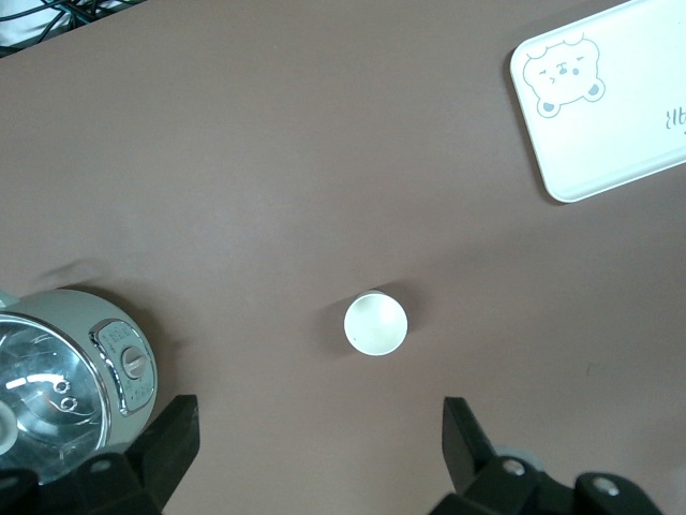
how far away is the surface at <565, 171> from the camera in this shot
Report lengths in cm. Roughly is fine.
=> 56 cm.
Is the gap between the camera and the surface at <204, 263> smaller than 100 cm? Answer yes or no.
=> Yes.
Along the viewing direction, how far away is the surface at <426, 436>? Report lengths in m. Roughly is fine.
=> 0.61 m.
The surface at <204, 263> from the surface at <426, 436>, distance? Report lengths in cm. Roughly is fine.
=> 41 cm.
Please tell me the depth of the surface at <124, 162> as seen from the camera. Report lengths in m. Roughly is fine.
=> 0.57 m.
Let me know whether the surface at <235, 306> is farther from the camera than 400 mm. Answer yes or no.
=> Yes.
